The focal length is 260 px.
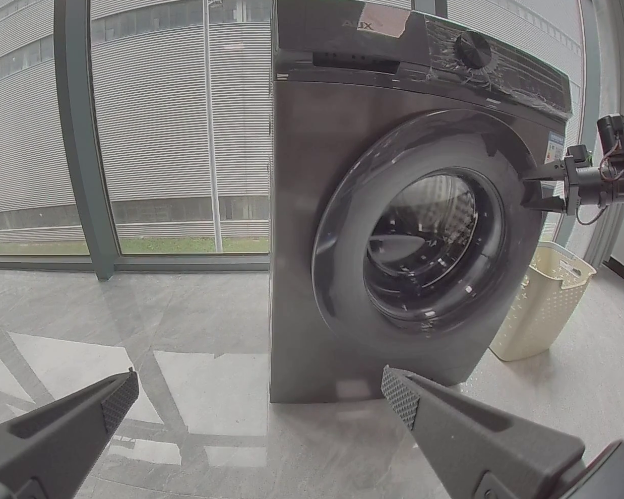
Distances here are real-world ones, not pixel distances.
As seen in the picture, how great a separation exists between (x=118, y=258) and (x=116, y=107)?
73.6 cm

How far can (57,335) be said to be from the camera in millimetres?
644

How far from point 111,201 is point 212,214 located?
510 millimetres

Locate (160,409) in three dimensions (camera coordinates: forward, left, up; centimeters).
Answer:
(54.4, 37.6, -43.0)

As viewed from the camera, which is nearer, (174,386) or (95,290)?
(174,386)

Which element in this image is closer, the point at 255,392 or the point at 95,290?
the point at 255,392

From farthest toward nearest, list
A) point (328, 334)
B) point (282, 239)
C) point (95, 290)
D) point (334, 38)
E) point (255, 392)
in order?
1. point (95, 290)
2. point (255, 392)
3. point (328, 334)
4. point (282, 239)
5. point (334, 38)

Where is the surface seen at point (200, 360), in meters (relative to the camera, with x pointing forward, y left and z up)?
(0.718, 0.330, -0.346)

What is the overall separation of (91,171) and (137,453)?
106.9 centimetres

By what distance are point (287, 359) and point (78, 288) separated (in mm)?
1085

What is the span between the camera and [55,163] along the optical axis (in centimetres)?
81.5

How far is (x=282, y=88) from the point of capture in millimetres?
306

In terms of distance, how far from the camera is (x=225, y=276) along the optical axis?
1152 mm

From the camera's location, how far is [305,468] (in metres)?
0.491

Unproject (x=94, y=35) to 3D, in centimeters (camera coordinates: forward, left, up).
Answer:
(64.0, 85.4, 92.0)

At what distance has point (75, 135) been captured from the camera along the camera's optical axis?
70.4 cm

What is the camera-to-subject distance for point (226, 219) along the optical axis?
1149 mm

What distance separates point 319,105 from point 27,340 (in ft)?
3.930

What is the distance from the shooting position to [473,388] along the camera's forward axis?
715mm

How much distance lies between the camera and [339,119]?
1.105 ft

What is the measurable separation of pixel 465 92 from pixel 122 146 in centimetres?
120.4

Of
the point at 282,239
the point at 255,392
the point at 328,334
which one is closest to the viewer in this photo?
the point at 282,239

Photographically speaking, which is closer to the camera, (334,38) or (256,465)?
(334,38)
